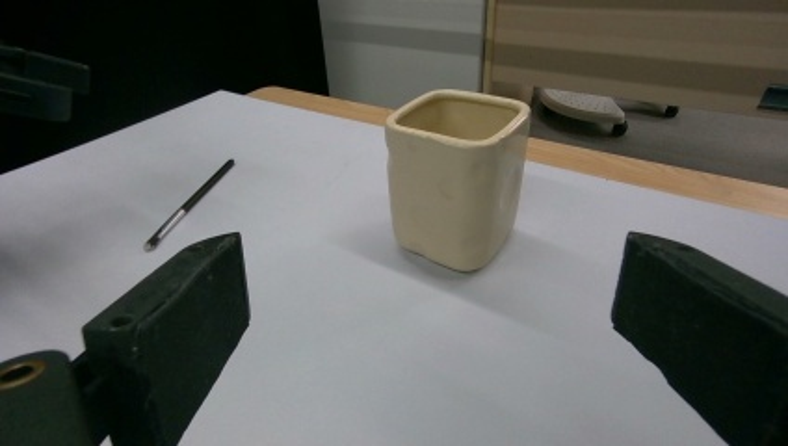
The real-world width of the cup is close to 9.6 centimeters.
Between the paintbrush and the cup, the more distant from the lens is the paintbrush.
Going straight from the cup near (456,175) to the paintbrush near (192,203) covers 28.3 centimeters.
